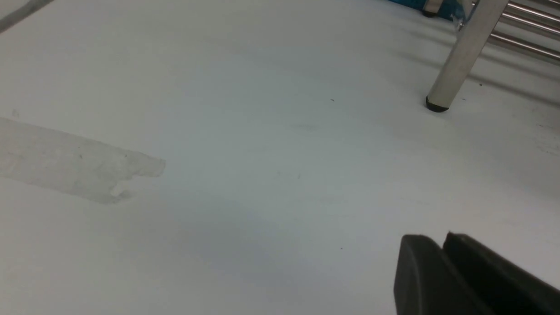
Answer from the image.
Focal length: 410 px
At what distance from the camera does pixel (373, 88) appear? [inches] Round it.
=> 16 inches
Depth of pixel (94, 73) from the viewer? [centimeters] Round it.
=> 33 centimeters
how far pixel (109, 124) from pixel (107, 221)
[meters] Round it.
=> 0.09 meters
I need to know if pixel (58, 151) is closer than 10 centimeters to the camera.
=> No
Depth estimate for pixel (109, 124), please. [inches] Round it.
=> 12 inches
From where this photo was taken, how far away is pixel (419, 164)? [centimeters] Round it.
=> 33 centimeters
